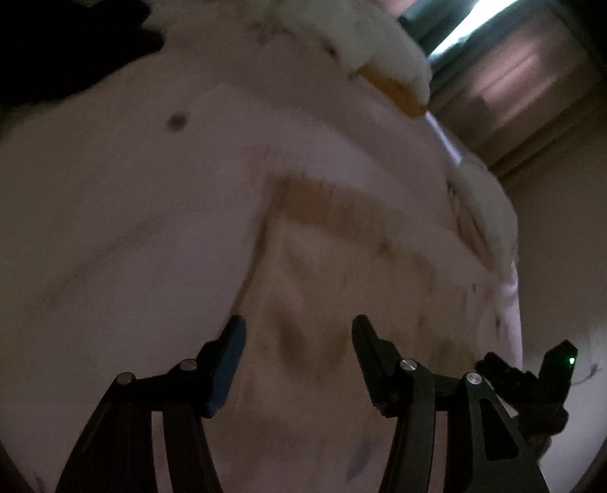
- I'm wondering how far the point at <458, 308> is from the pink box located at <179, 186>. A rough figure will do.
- I don't see a pink box.
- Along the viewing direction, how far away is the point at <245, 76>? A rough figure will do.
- About 28 cm from the camera.
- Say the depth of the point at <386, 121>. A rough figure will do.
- The depth is 37 cm.
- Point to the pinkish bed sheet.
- <133, 228>
